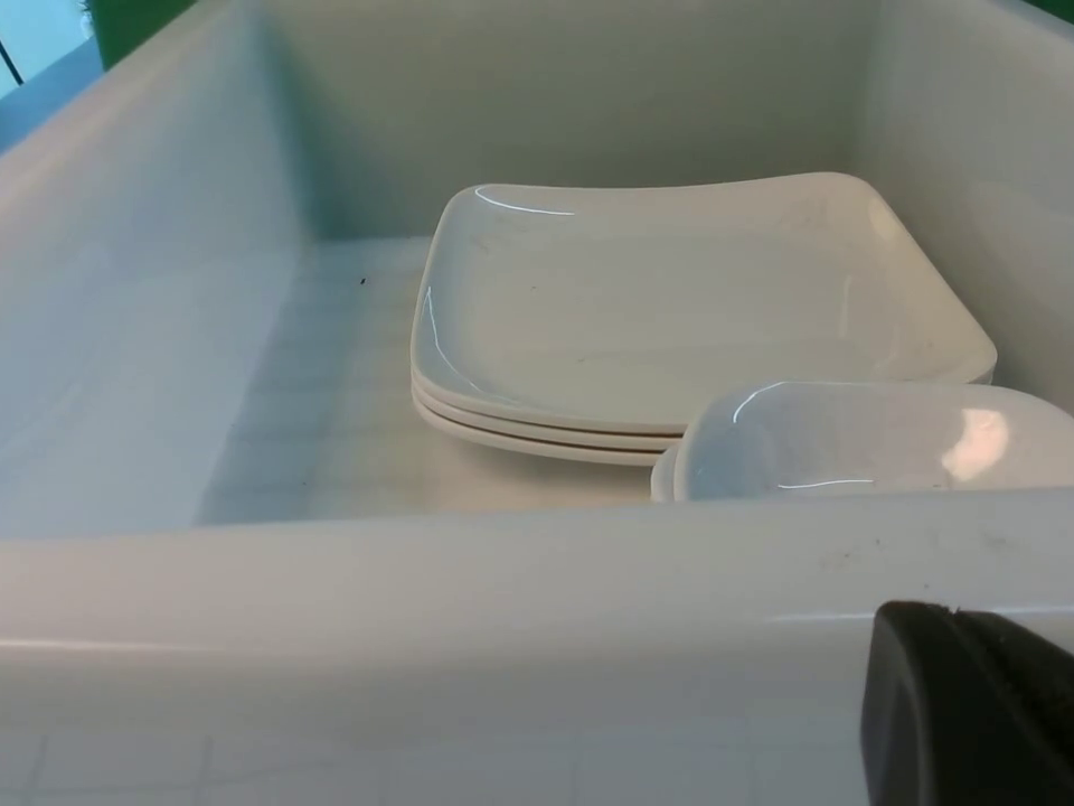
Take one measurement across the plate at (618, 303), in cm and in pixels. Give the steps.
True span ≈ 23.9 cm
Edges: (417, 315), (956, 296)
Span in the image = √((956 - 417)² + (315 - 296)²) = 539 px
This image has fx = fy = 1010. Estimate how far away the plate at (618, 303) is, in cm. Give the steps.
Distance from the camera = focal length × true span / span in the image = 1010 × 23.9 / 539 = 44.8 cm
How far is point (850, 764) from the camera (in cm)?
14.8
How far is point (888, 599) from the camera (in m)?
0.144
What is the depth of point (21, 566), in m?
0.145
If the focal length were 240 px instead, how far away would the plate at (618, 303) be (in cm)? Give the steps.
Distance from the camera = focal length × true span / span in the image = 240 × 23.9 / 539 = 10.6 cm
